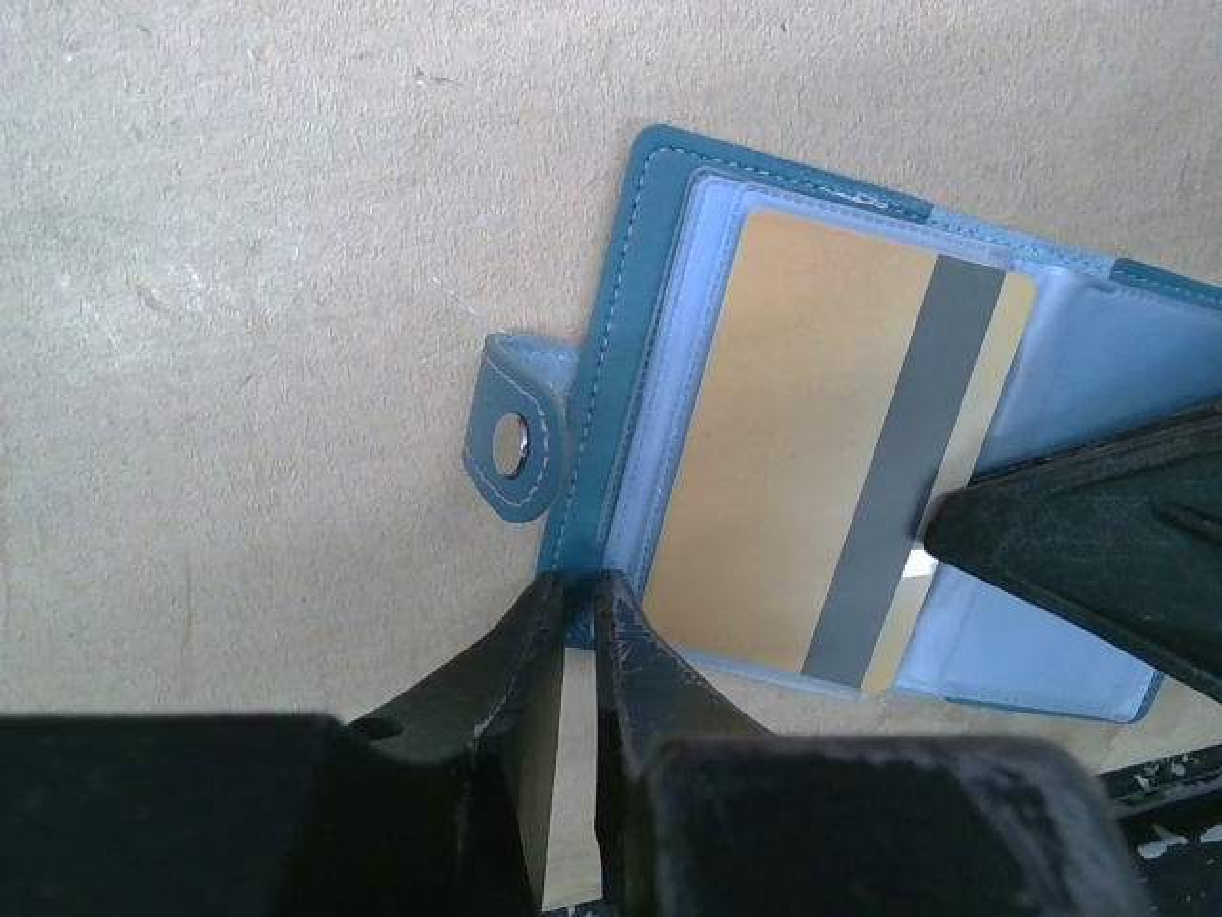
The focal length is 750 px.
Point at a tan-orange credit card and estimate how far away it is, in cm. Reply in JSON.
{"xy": [863, 352], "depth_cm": 13.6}
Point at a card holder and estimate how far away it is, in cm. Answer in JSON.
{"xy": [1114, 323], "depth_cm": 15.0}
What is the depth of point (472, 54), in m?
0.13
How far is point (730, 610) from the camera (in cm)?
15.0
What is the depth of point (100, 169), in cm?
12.4
